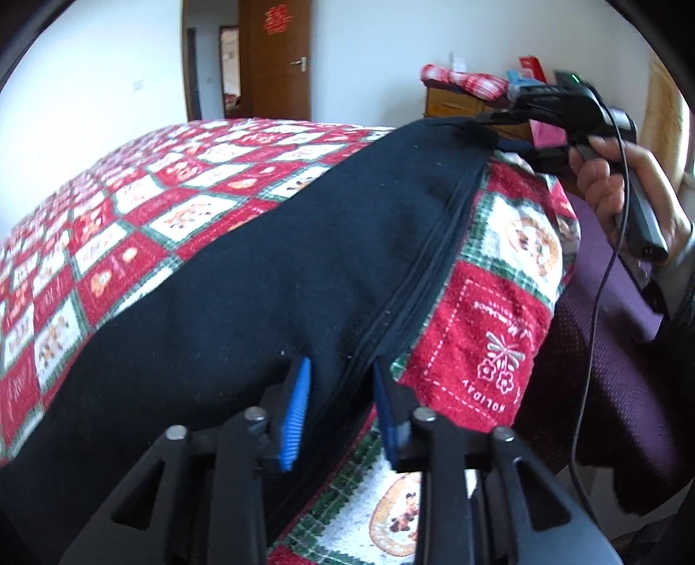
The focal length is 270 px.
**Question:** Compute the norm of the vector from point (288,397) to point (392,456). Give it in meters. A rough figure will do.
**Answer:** 0.04 m

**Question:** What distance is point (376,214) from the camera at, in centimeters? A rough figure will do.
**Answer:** 18 cm

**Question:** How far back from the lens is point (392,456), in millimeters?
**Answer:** 68 mm

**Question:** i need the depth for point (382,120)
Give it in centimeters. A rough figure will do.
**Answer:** 179 cm

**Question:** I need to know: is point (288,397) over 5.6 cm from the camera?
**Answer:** Yes

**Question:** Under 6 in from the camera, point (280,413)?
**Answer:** Yes

